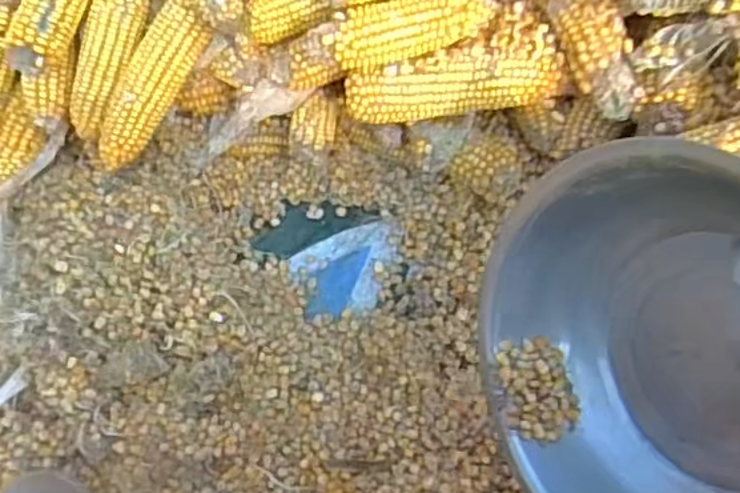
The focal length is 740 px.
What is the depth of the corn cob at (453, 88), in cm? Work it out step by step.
Endpoints: (345, 102), (562, 68)
Actual size ≈ 18.0 cm
Size in pixels = sqrt((562 - 345)^2 + (102 - 68)^2) = 220 px
Depth = focal length * actual size / size in pixels = 740 * 18.0 / 220 = 60.5 cm
